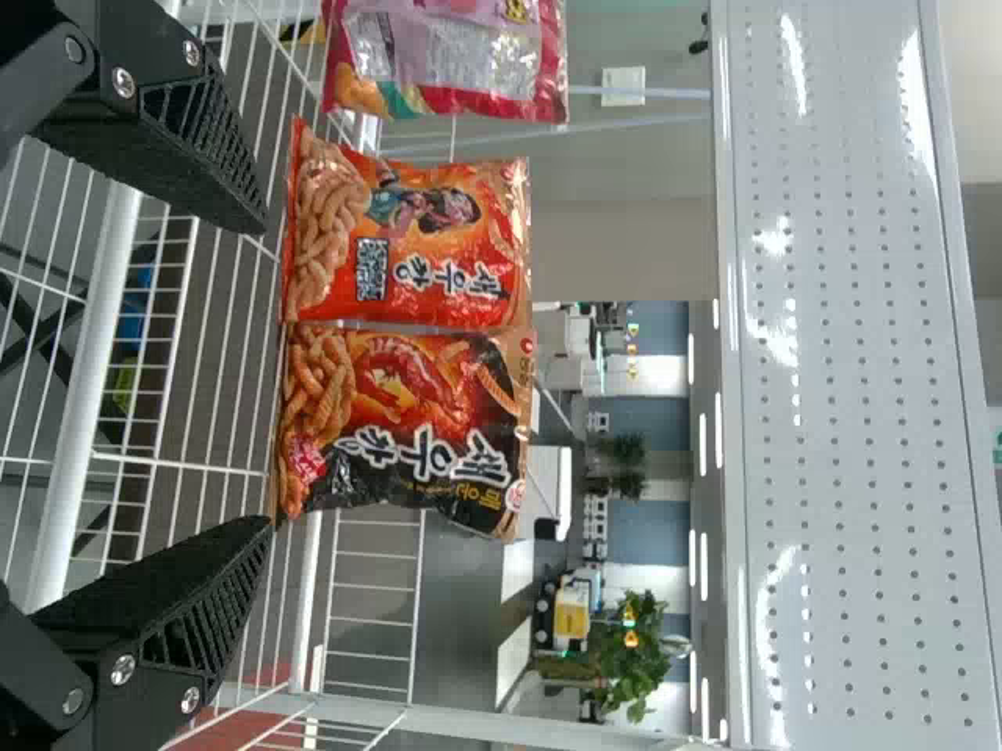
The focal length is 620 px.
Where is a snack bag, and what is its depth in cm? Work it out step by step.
Location: (392, 241)
Endpoints: (286, 219), (527, 230)
Size in the image = sqrt((527 - 286)**2 + (230 - 219)**2) = 241 px
Actual size ~ 20.0 cm
Distance = focal length * actual size / size in the image = 620 * 20.0 / 241 = 51.5 cm
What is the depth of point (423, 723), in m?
0.47
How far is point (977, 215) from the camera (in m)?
1.61
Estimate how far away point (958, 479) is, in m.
0.46
